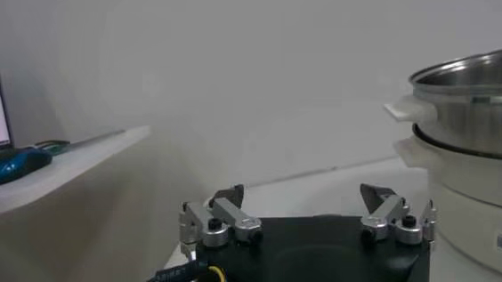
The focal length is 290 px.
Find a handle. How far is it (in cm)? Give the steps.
Position in the image: (412, 109)
Edge pixels: (384, 108), (435, 108)
Size in the image = 435 - 384 = 51 px
Actual size ≈ 6.4 cm
Depth = focal length * actual size / size in the image = 290 * 6.4 / 51 = 36.4 cm
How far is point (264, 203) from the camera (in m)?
0.632
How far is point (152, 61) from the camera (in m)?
0.681
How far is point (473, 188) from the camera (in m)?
0.307
